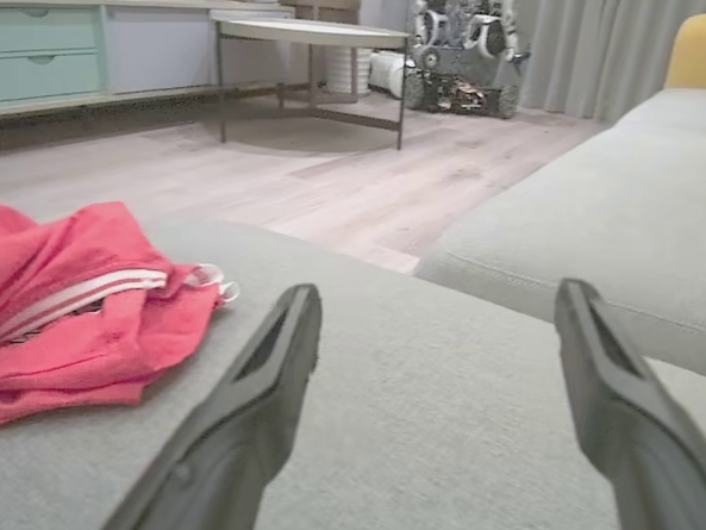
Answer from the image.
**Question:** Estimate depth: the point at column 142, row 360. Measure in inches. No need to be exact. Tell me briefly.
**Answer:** The z-distance from the camera to the point at column 142, row 360 is 13in.

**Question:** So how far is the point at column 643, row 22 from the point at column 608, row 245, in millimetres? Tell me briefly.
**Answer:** Straight-line distance, the point at column 643, row 22 to the point at column 608, row 245: 3183mm.

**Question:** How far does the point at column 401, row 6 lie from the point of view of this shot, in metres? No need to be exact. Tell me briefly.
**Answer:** From where the picture was taken, the point at column 401, row 6 is about 3.92m away.

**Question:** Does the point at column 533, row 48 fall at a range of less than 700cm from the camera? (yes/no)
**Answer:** Yes

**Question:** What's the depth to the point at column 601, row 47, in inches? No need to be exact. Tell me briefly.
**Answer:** The distance between the lens and the point at column 601, row 47 is 131in.

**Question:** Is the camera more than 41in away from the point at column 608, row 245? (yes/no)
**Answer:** No

